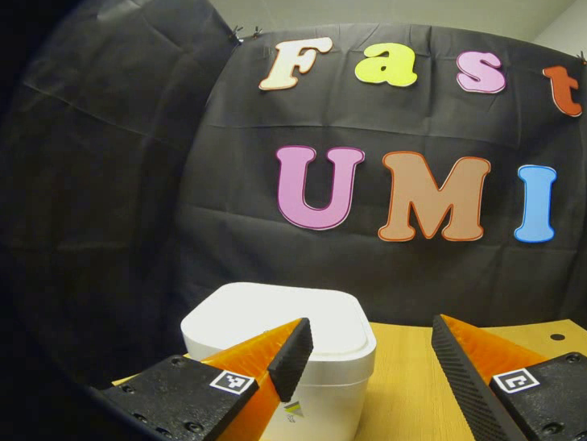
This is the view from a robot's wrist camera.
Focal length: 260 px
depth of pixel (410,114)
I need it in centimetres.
65.1 cm
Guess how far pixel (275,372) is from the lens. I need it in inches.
3.8 in
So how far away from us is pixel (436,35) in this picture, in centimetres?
58.4 cm
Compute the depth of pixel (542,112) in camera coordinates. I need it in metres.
0.435 m
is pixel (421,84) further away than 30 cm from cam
yes
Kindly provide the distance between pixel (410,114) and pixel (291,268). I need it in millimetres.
679 mm
